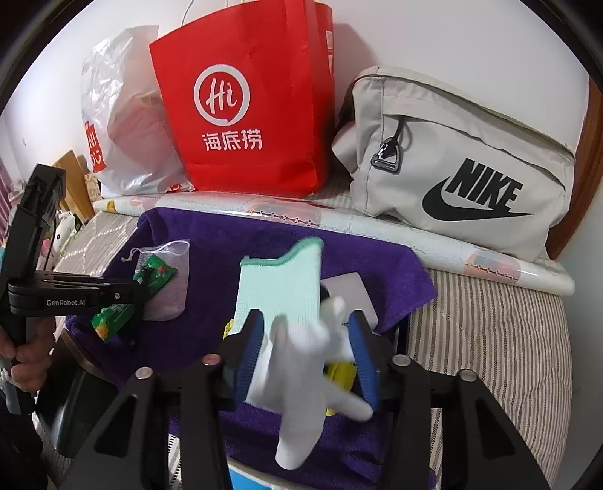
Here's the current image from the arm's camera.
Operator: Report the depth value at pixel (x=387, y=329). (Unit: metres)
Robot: 0.171 metres
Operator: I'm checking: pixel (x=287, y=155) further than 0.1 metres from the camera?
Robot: Yes
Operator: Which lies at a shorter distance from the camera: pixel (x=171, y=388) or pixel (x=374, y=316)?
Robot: Pixel (x=171, y=388)
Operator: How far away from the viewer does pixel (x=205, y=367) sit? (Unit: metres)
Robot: 0.071 metres
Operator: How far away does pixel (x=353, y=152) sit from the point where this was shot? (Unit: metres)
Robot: 0.255 metres
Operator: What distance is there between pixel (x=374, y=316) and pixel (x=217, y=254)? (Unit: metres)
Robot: 0.182 metres
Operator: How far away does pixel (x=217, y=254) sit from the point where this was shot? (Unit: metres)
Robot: 0.253 metres
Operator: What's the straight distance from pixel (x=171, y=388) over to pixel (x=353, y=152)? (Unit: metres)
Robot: 0.279 metres
